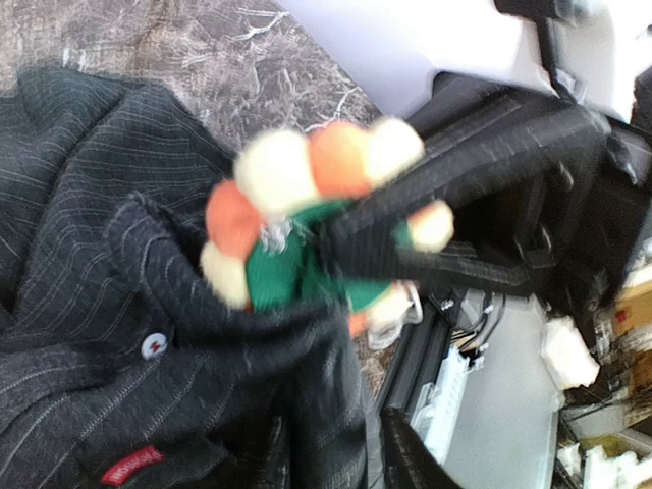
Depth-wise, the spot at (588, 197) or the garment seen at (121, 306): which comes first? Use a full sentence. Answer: In the depth comparison of the spot at (588, 197) and the garment seen at (121, 306), the closer one is the spot at (588, 197).
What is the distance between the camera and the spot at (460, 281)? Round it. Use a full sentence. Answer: The range from the camera to the spot at (460, 281) is 9 cm.
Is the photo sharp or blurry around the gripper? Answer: It is blurry around the gripper, as if from motion.
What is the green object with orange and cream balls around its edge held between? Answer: The black gripper's jaws
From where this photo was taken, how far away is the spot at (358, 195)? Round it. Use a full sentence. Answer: The spot at (358, 195) appears at a camera distance of 7 cm.
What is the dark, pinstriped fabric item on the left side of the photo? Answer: A garment, like a shirt
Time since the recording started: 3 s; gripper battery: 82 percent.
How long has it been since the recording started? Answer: It has been 3 s since the recording started.
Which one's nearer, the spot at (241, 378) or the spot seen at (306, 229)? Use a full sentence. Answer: Between the spot at (241, 378) and the spot seen at (306, 229), the lens is nearest to the spot seen at (306, 229).
